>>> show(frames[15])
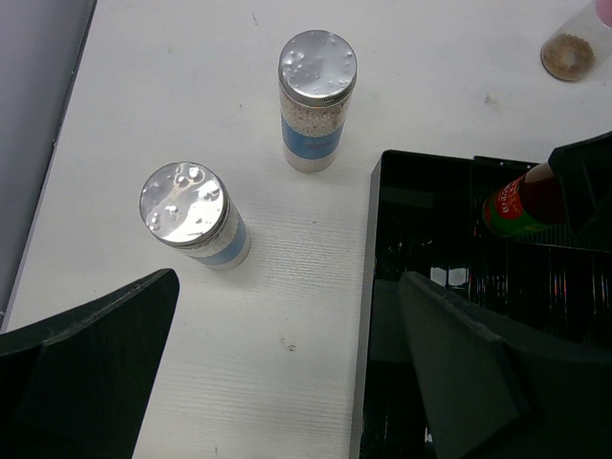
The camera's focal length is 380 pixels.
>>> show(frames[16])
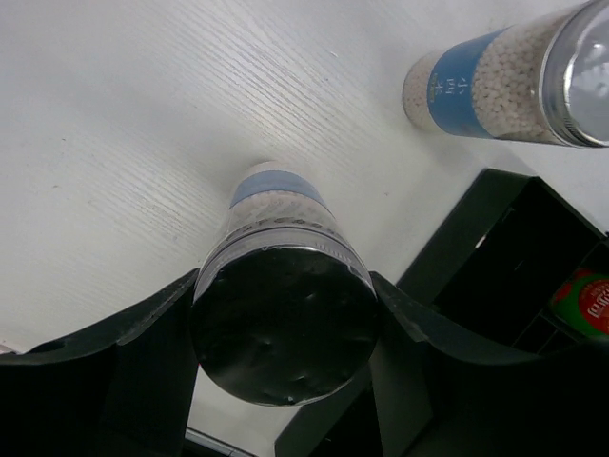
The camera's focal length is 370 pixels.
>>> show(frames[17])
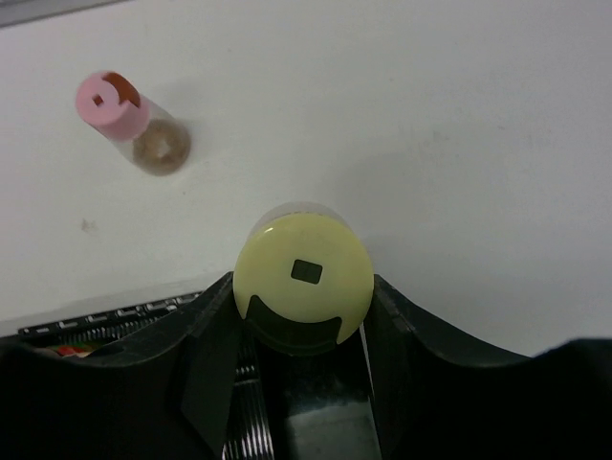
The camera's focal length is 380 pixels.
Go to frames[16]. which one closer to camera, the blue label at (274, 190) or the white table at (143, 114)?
It's the blue label.
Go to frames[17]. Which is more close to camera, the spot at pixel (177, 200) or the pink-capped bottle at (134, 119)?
The pink-capped bottle at (134, 119) is nearer.
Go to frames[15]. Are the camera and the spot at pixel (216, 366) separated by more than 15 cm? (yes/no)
yes
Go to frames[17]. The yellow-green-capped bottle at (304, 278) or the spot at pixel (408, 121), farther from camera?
That would be the spot at pixel (408, 121).
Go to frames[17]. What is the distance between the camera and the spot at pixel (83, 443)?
It's about 4.7 cm away.
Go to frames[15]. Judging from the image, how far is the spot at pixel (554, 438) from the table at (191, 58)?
47.5 cm or so.
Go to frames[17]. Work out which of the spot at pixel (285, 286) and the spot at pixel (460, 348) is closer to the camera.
The spot at pixel (460, 348) is closest.
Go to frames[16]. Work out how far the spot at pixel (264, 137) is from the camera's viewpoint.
I'd estimate 27.0 cm.
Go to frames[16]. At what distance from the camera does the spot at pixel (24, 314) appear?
The spot at pixel (24, 314) sits about 27.7 cm away.
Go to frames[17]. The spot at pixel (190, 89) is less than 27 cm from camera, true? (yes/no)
no
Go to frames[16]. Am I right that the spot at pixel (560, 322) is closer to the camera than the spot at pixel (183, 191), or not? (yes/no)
no
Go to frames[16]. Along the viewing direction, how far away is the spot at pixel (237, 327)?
Roughly 10.3 cm.
